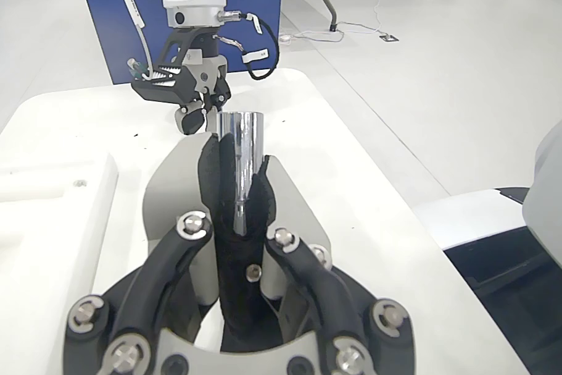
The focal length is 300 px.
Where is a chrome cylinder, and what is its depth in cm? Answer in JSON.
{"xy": [239, 130], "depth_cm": 12.7}
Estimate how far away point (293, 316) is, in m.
0.08
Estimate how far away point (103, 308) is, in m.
0.07
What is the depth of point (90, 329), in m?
0.07
